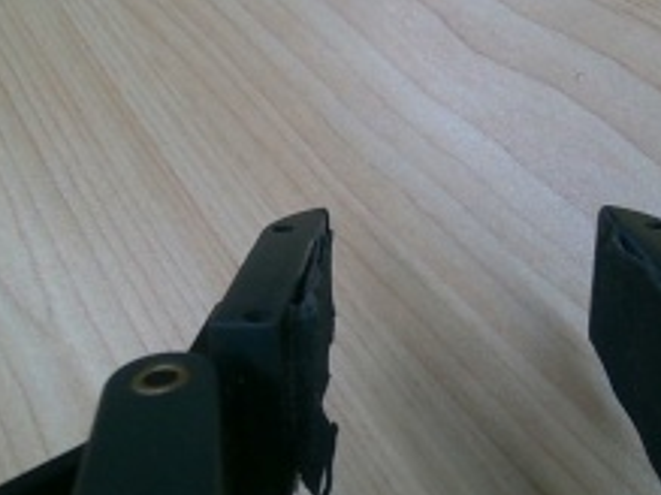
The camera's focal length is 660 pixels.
Q1. Need depth of point (x=460, y=408) from the camera. Report lengths in cm. Answer in JSON.
A1. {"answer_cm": 12}

Q2. I'd like the distance from the camera to point (x=83, y=378). Report lengths in cm. Answer in JSON.
A2. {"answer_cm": 13}

Q3. Point (x=273, y=16) or point (x=424, y=330): which one is farther away from the camera? Answer in JSON.
A3. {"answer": "point (x=273, y=16)"}

Q4. Okay, point (x=58, y=469) versus point (x=285, y=107): which one's closer to the camera? Answer in JSON.
A4. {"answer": "point (x=58, y=469)"}

